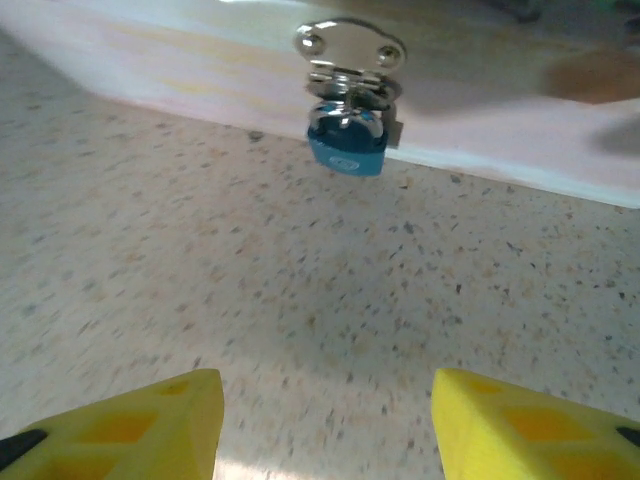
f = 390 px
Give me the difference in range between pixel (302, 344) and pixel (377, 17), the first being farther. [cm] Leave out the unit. 7.6
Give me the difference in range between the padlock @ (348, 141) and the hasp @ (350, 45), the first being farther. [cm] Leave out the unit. 3.4
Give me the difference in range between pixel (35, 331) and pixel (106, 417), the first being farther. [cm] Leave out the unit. 8.6
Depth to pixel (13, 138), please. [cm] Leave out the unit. 16.6
